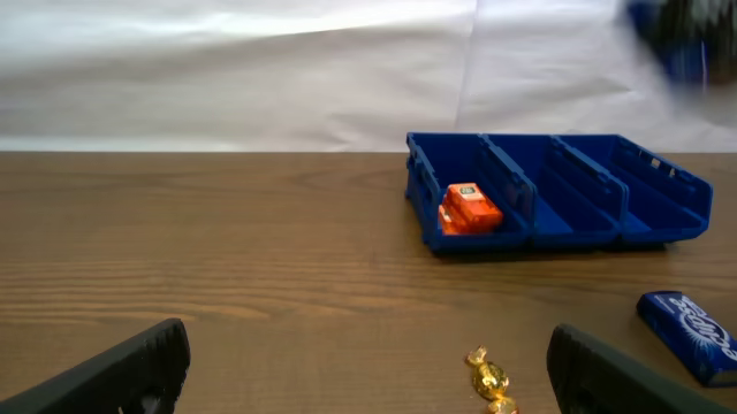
1. Which is at less depth: pixel <52, 228> or pixel <496, 18>? Return JSON.
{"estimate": "pixel <52, 228>"}
2. Which is at less depth: pixel <92, 51> or pixel <260, 289>? Return JSON.
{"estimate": "pixel <260, 289>"}
3. Which is at less depth: pixel <238, 107> or pixel <200, 365>? Return JSON.
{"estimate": "pixel <200, 365>"}
